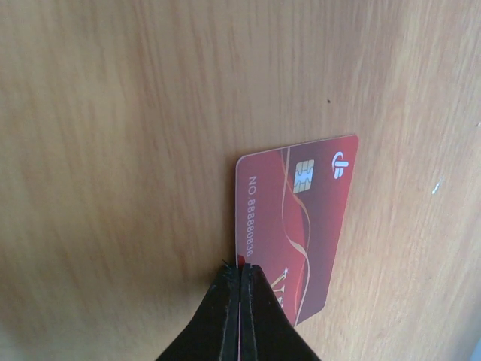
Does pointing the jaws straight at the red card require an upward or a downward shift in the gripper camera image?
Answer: up
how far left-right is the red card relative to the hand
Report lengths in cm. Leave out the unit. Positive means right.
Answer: 1.7
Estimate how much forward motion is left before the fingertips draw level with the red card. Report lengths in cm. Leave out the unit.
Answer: 1.5
